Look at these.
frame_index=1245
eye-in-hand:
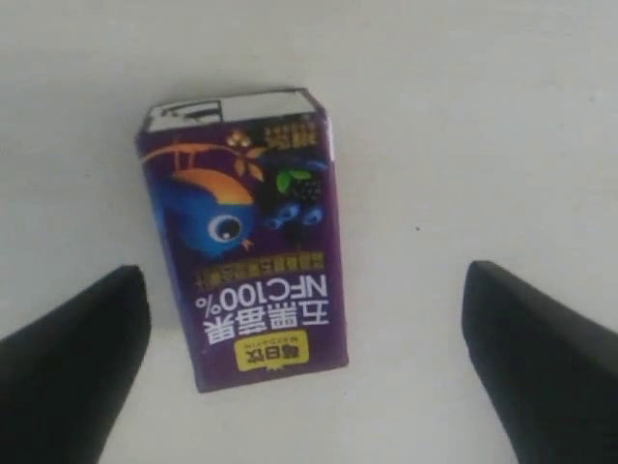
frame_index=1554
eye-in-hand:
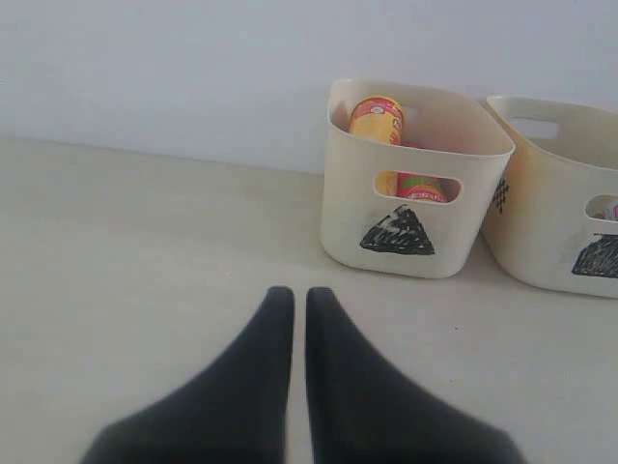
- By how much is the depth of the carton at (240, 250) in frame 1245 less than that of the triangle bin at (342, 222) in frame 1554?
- 32.9 cm
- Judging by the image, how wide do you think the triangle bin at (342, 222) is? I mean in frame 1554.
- 15.3 cm
